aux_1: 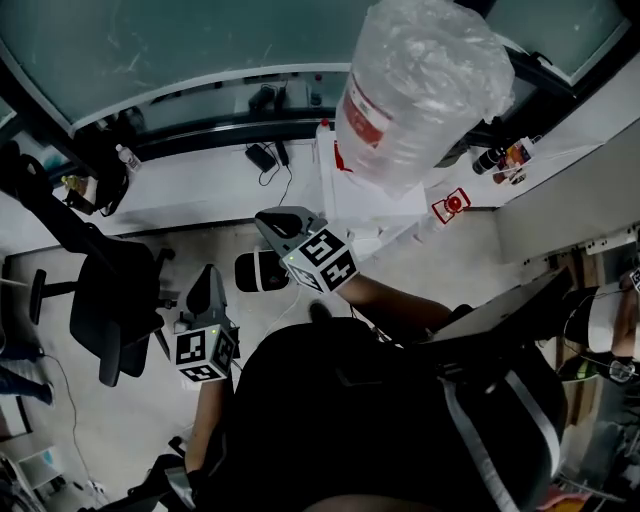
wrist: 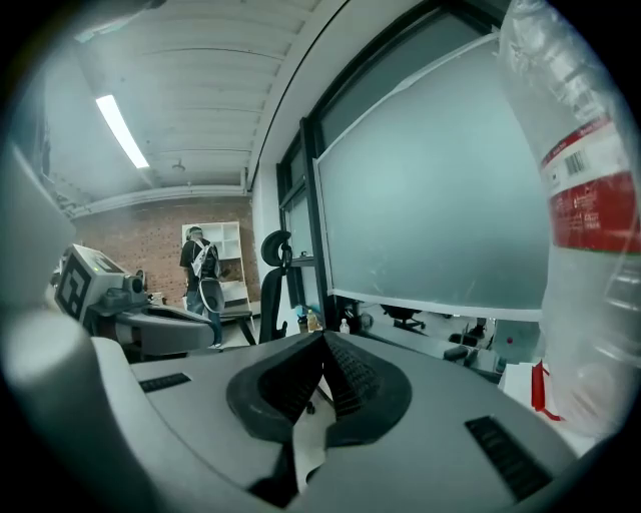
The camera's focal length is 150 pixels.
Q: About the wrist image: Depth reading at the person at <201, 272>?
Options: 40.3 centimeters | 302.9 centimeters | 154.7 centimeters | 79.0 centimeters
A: 154.7 centimeters
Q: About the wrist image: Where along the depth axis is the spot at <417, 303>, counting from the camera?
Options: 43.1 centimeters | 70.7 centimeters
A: 70.7 centimeters
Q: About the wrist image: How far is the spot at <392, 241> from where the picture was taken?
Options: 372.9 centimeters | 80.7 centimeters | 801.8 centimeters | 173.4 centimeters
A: 80.7 centimeters
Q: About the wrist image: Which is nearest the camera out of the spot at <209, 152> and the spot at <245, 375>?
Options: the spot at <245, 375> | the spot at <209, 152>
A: the spot at <245, 375>
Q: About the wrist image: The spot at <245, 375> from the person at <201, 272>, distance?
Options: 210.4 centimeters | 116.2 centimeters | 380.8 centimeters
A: 210.4 centimeters
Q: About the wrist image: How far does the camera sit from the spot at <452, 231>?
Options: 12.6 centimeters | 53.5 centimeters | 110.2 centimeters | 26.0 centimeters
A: 53.5 centimeters
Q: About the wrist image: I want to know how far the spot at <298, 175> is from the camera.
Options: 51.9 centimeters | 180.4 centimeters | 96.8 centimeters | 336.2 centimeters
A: 180.4 centimeters
